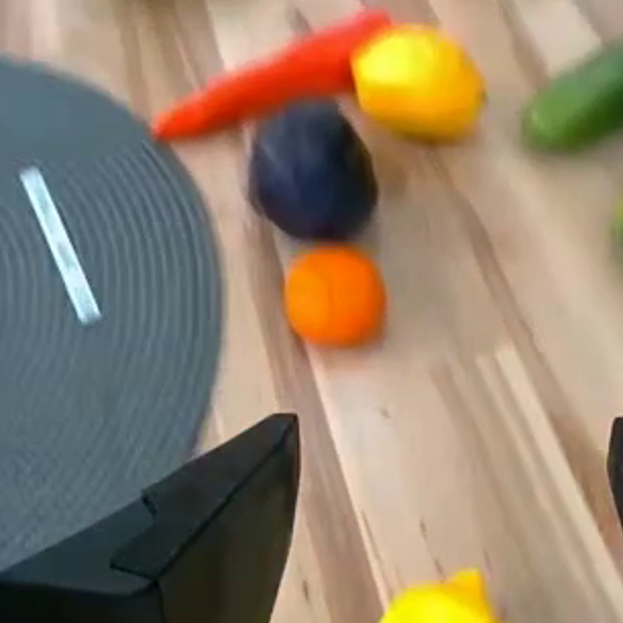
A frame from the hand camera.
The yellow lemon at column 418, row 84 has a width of 6.8 centimetres.
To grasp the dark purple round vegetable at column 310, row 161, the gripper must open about 5.2 centimetres.
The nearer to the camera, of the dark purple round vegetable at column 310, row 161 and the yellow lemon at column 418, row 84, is the dark purple round vegetable.
